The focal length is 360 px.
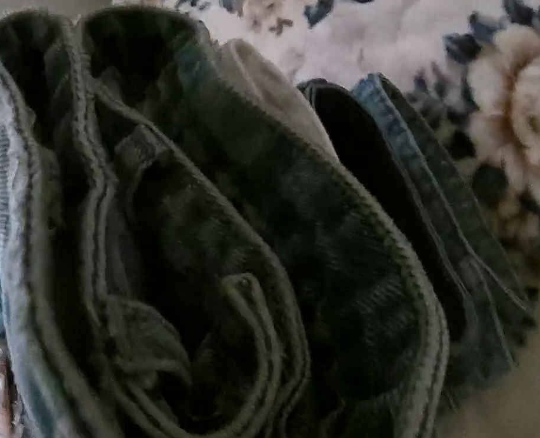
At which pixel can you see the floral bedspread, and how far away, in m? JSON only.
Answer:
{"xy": [503, 99], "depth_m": 0.150}

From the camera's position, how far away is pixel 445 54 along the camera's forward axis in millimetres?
172

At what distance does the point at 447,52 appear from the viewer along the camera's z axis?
0.562 feet

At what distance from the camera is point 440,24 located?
0.567 feet

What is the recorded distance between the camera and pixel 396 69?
0.196 meters

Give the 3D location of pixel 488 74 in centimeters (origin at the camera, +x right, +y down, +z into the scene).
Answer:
(11.5, -7.6, 15.3)

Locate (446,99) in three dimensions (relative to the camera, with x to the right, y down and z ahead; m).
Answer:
(0.097, -0.066, 0.175)

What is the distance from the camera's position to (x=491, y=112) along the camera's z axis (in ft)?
0.509

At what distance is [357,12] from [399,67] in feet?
0.186

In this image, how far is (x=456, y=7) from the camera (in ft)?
0.537

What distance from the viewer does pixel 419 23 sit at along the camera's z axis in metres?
0.182

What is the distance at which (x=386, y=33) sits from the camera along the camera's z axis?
0.652 ft

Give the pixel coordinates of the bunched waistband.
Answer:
[209, 276]
